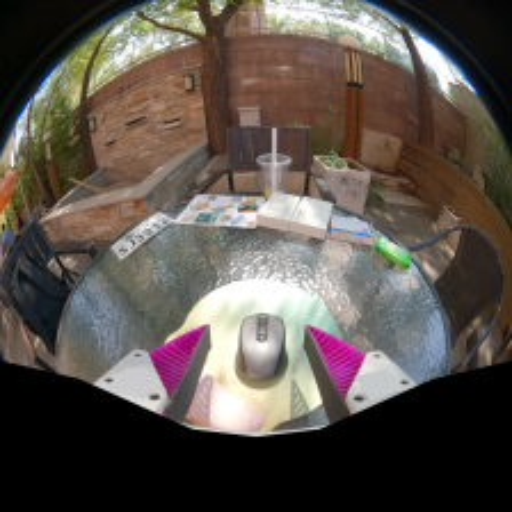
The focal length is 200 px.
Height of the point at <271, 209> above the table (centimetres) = 2.8
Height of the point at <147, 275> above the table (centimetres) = 0.0
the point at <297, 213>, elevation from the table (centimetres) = 2.6
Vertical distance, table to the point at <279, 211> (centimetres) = 2.7
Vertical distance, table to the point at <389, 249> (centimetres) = 2.0
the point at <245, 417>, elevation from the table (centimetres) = 2.2
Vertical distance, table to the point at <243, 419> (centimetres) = 2.2
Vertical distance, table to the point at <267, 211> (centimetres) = 2.9
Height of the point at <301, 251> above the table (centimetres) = 0.0
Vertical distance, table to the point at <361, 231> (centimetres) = 1.7
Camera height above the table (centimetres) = 25.6
